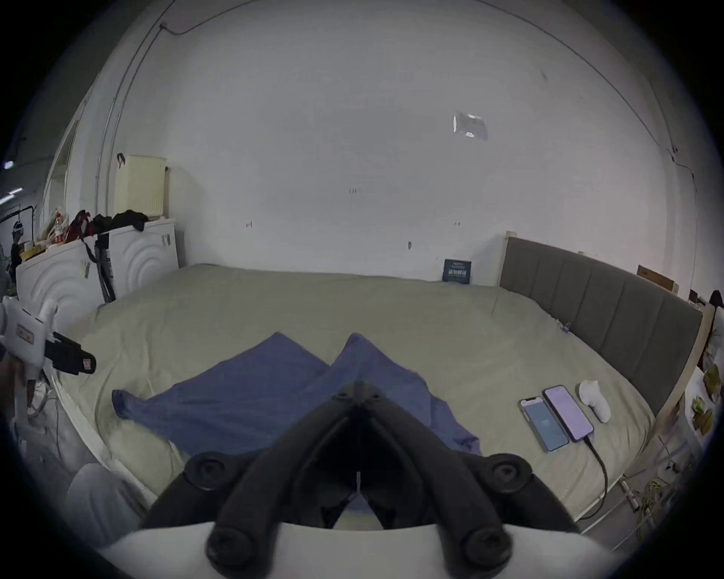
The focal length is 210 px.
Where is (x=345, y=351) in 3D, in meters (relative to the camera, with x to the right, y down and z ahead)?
(-0.036, 0.141, 0.473)

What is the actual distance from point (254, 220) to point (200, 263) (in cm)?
50.1

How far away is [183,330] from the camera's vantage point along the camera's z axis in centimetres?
47.8

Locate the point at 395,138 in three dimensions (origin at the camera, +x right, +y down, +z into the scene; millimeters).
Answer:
(184, -835, 986)

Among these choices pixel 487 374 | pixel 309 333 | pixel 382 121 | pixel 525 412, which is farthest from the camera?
pixel 382 121

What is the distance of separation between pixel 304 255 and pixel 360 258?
330 mm

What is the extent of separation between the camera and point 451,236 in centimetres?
114.4

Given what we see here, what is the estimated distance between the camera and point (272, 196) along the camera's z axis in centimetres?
111.4

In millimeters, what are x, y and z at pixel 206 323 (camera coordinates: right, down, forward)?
(-471, 101, 536)

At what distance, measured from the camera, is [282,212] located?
3.749 ft

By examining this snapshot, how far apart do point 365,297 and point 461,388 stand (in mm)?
527

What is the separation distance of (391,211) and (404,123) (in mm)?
532

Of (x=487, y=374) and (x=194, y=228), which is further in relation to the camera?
(x=194, y=228)

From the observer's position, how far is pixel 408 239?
3.817ft

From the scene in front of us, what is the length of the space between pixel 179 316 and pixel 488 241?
5.089 ft

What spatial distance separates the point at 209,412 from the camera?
0.267 meters

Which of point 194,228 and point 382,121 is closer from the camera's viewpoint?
point 382,121

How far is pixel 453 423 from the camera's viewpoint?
0.307m

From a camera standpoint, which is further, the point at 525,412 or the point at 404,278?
the point at 404,278

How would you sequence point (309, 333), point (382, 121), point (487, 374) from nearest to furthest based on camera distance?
1. point (487, 374)
2. point (309, 333)
3. point (382, 121)

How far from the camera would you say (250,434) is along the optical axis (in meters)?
0.253

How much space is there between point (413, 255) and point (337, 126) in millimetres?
870

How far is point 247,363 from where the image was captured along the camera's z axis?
412 mm
